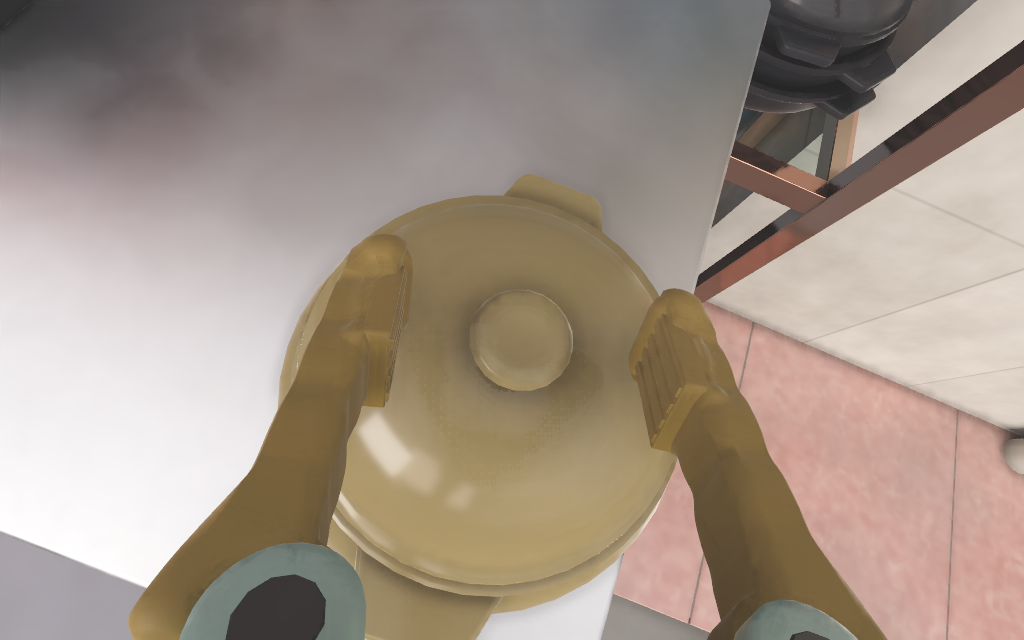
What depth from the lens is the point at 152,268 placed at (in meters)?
0.24

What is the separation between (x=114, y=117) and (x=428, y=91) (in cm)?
17.3

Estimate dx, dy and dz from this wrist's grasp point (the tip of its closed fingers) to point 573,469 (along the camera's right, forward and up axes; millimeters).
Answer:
(15, 14, -51)

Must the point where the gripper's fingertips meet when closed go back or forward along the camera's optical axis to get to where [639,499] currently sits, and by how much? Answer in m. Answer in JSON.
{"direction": "forward", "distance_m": 0.033}

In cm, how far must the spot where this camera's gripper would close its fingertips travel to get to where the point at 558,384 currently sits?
3.0

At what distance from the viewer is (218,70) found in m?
0.28

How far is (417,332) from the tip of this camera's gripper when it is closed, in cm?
3.9

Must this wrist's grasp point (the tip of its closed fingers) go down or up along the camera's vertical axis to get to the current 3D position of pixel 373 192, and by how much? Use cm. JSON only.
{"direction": "up", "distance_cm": 7.0}

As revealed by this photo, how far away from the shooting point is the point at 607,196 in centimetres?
29.4

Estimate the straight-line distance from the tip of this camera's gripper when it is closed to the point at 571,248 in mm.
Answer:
50

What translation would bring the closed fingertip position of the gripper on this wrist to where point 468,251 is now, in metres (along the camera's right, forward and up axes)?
(-0.020, 0.029, 0.021)

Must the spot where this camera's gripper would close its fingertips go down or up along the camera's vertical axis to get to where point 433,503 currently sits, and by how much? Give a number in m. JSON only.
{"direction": "down", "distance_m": 0.060}

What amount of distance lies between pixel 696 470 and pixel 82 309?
0.919 ft

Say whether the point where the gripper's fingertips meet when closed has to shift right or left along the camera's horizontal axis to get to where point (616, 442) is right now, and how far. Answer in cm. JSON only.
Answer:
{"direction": "right", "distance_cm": 3.0}

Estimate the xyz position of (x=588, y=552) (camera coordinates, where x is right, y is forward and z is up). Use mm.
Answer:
(26, 162, -80)

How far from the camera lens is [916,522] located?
44.85 inches

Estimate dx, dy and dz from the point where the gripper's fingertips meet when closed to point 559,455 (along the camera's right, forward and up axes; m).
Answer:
(0.010, 0.013, -0.046)

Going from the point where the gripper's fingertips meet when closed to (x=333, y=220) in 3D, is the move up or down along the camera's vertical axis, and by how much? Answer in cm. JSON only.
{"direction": "up", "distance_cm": 5.2}

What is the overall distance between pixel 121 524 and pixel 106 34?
0.889 ft

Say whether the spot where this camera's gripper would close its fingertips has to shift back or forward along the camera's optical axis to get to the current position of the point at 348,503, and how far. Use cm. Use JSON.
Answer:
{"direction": "forward", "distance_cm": 1.9}
